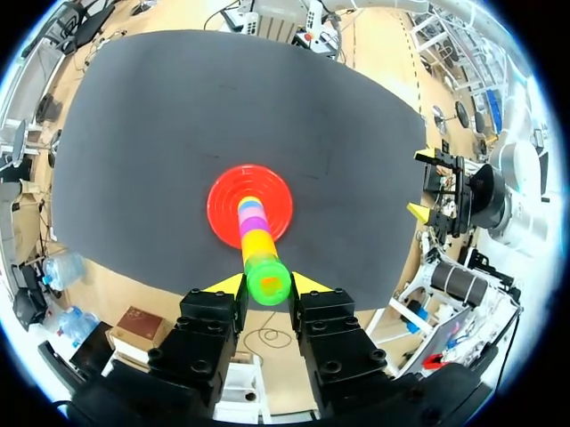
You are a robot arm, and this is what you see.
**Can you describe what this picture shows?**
A wide-angle view from a robot's wrist shows its gripper holding a stack of colorful pieces over a dark table, with a cluttered workshop around it.

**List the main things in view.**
Black gripper with yellow tips, colorful stack, red plate, dark table, second robot gripper, water jugs, cardboard box

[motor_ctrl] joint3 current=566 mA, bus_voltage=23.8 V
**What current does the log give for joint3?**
566 mA

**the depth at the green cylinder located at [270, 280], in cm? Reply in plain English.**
I'd say 10.6 centimetres.

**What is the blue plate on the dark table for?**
The plate is red, not blue; its purpose isn't clear.

